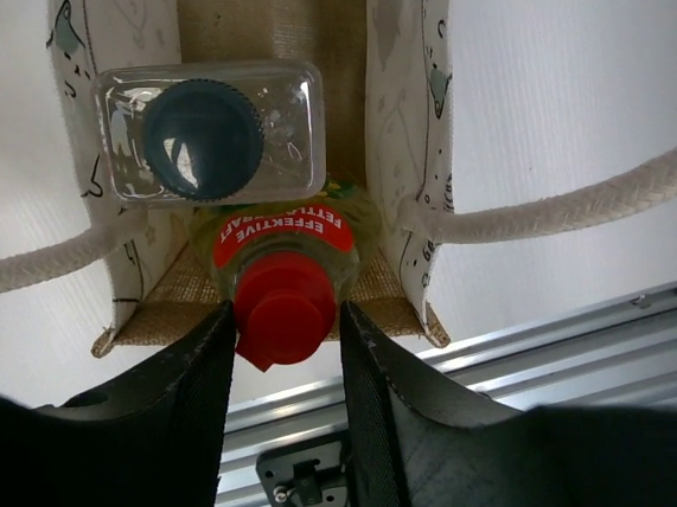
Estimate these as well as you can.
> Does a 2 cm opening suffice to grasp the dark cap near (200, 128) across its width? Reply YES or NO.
NO
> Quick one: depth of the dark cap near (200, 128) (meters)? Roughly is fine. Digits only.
0.13
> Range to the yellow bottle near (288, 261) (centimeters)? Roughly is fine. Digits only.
14
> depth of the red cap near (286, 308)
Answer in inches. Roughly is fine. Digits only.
5
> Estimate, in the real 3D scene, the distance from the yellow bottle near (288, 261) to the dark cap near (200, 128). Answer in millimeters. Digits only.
47
